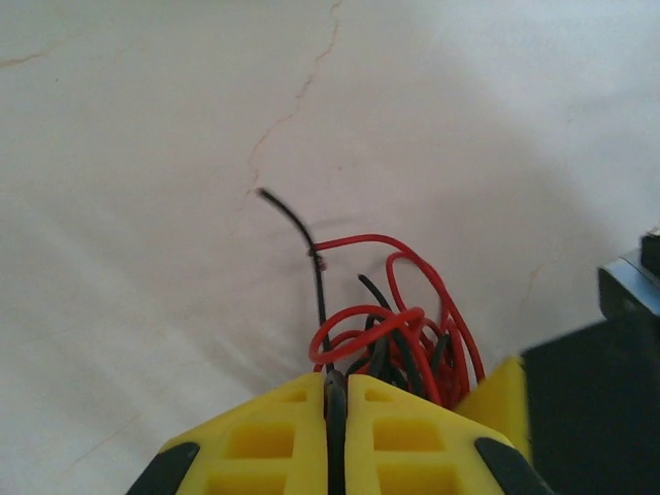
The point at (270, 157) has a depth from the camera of 0.200 m.
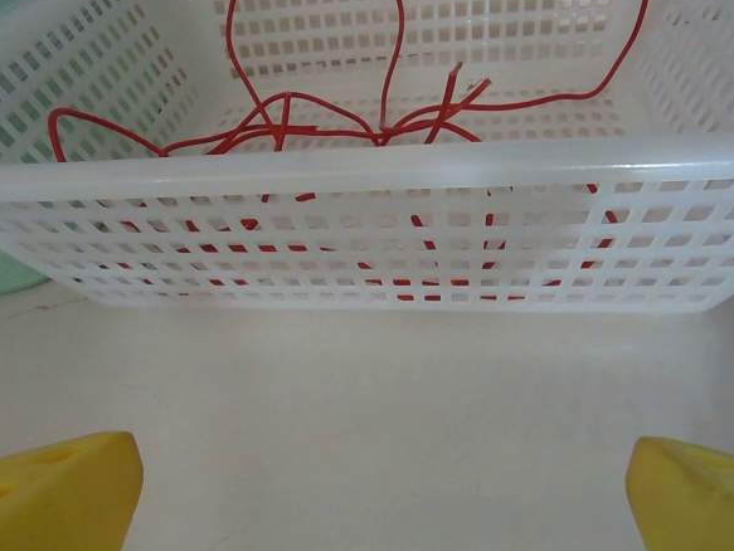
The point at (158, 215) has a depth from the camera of 0.145 m.
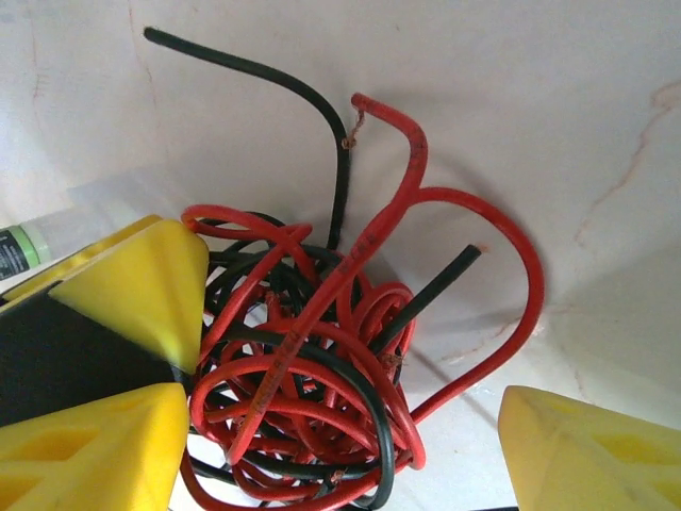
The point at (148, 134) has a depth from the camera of 0.179 m.
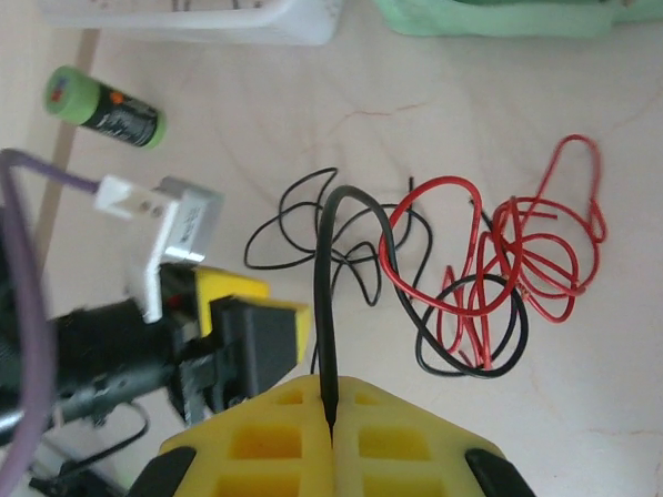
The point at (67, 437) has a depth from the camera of 0.508 m.
